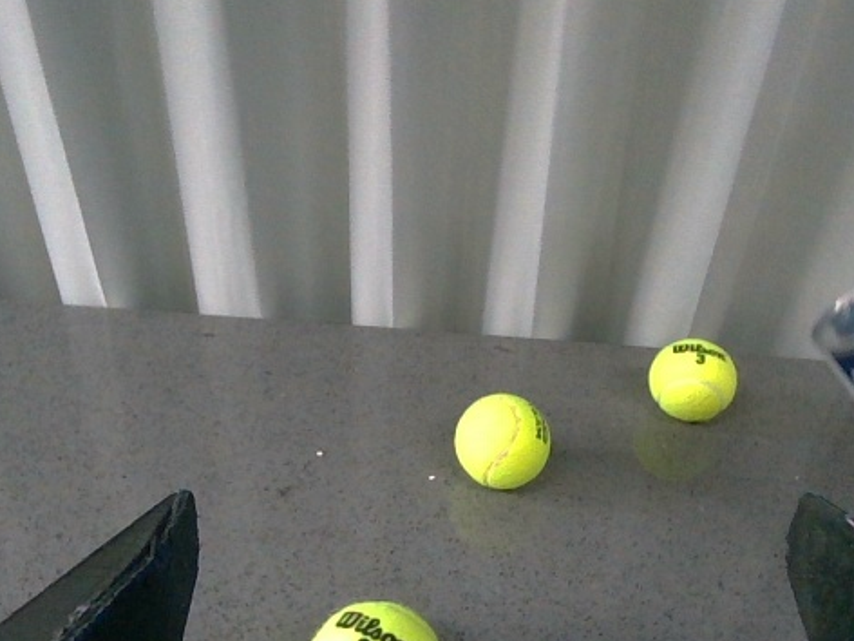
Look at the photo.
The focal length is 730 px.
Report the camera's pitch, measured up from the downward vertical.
63°.
